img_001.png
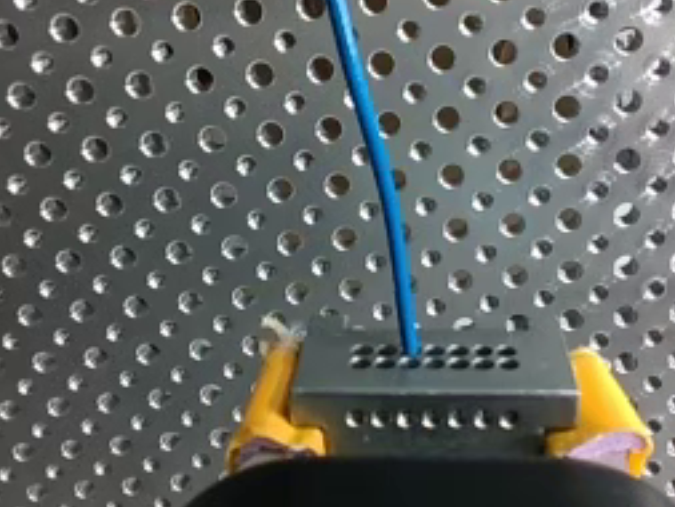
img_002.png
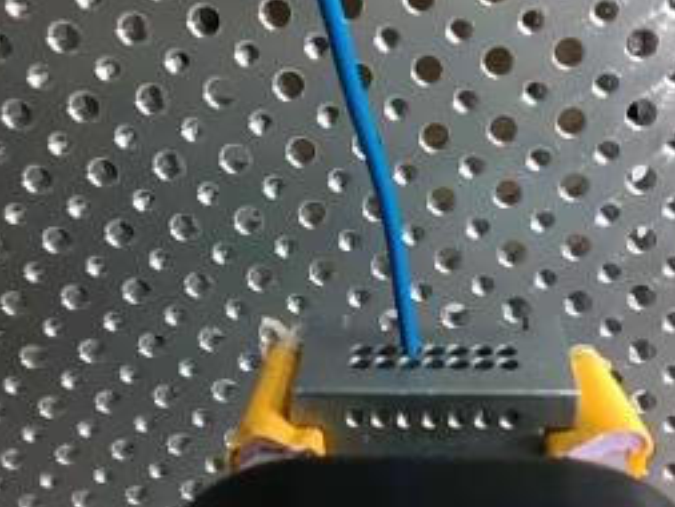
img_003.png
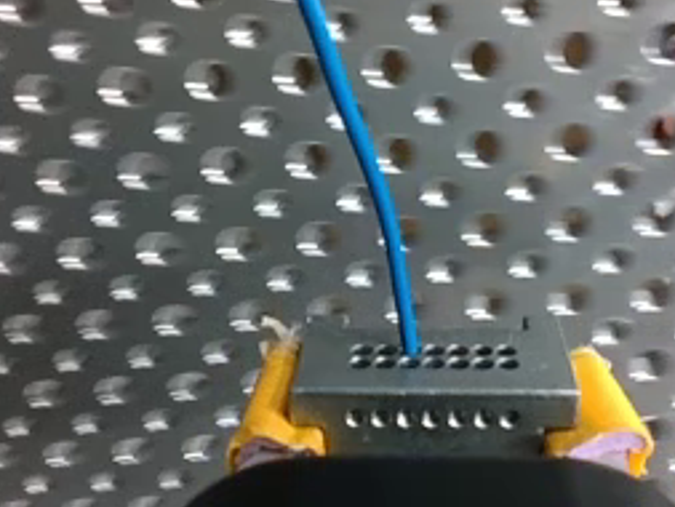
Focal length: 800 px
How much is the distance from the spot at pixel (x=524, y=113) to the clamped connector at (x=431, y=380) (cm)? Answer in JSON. {"value_cm": 8}
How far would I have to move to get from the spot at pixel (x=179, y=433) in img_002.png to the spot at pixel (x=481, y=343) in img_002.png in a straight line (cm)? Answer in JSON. {"value_cm": 18}
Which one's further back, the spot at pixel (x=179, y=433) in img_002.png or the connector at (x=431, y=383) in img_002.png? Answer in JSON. {"value": "spot at pixel (x=179, y=433) in img_002.png"}
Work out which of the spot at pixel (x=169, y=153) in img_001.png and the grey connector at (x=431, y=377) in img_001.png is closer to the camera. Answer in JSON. {"value": "grey connector at (x=431, y=377) in img_001.png"}
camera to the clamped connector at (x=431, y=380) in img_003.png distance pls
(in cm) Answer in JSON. {"value_cm": 13}
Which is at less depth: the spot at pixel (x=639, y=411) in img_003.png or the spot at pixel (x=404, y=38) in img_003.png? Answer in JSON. {"value": "spot at pixel (x=404, y=38) in img_003.png"}
